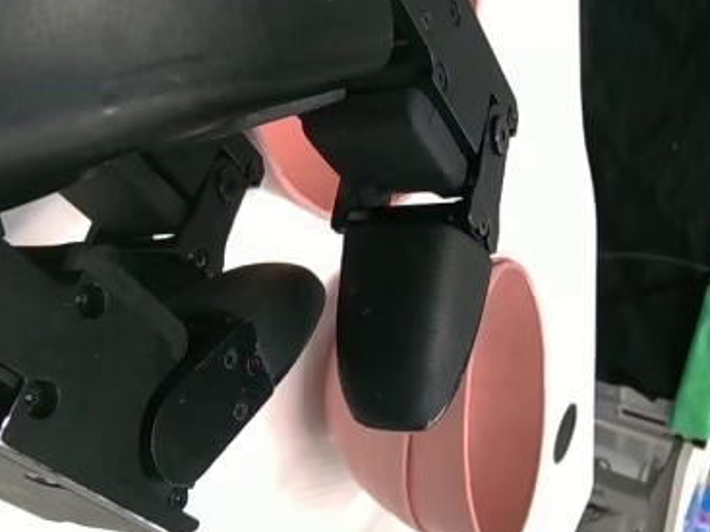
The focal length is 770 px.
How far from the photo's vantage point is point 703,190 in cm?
87.1

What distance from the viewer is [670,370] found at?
1056 mm

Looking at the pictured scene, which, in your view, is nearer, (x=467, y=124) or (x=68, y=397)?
(x=68, y=397)

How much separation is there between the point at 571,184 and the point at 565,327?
13.1cm

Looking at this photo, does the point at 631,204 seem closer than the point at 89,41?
No

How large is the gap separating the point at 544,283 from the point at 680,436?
71.1 centimetres

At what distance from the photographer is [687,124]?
2.735 feet

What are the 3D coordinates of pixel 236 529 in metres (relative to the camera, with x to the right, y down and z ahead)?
(-0.044, 0.099, 0.292)

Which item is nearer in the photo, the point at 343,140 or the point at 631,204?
the point at 343,140

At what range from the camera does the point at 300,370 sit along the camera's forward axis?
30.8 centimetres

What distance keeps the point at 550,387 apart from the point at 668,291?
435 mm

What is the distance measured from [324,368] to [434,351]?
202 mm

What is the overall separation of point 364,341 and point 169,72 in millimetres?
70

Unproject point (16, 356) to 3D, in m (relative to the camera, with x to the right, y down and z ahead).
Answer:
(-0.033, 0.009, 0.076)

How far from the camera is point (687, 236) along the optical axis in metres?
0.917

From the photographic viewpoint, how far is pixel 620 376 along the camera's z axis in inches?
43.60

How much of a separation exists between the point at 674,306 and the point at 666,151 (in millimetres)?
234

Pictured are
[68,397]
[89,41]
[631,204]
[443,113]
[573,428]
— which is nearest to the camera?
[89,41]

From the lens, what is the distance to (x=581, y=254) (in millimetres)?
624

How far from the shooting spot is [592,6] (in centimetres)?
80.8

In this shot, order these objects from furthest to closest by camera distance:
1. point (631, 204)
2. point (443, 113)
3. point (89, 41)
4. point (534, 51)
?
point (631, 204) → point (534, 51) → point (443, 113) → point (89, 41)

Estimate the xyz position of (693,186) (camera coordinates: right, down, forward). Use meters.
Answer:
(0.398, -0.093, 0.874)

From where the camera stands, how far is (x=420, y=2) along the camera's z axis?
11.0 centimetres
